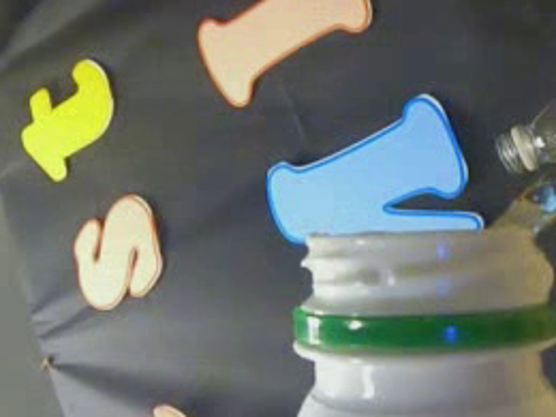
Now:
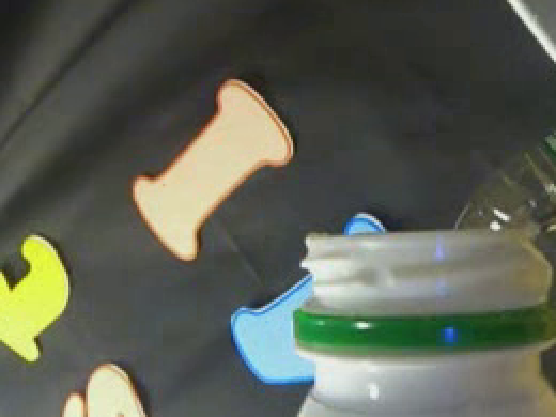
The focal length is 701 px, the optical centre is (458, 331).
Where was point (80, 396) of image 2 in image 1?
[98, 223]
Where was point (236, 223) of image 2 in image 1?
[296, 79]
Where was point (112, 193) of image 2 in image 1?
[176, 31]
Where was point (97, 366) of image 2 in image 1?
[122, 196]
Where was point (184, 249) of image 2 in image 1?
[238, 96]
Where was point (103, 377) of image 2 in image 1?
[126, 208]
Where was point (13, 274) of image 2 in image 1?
[59, 94]
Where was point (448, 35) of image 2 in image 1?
out of view
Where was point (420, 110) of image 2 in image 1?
[515, 5]
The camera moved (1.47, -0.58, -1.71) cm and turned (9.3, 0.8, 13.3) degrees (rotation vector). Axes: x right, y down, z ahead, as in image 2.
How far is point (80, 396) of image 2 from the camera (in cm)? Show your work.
Same point in image 1: (98, 223)
Lens distortion: too large to triangulate
Estimated depth ≈ 106.6 cm
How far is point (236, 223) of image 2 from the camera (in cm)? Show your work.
Same point in image 1: (296, 79)
Lens distortion: too large to triangulate
Estimated depth ≈ 91.1 cm
